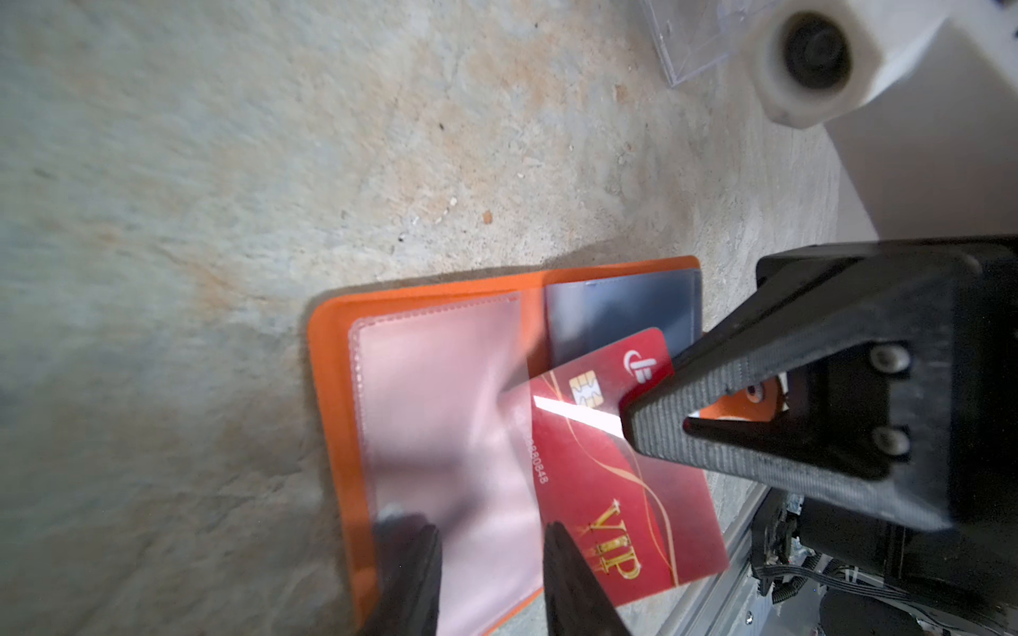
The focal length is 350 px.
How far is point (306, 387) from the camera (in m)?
0.077
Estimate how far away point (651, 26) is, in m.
0.154
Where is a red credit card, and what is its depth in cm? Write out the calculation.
Location: (634, 506)
Opposite edges: (581, 356), (652, 594)
Apparent size = sqrt((652 - 581)^2 + (594 - 356)^2) = 248 px
Physical size: about 7.6 cm
Distance from the camera = focal length * physical size / apparent size = 350 * 7.6 / 248 = 10.7 cm
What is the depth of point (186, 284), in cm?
6.3
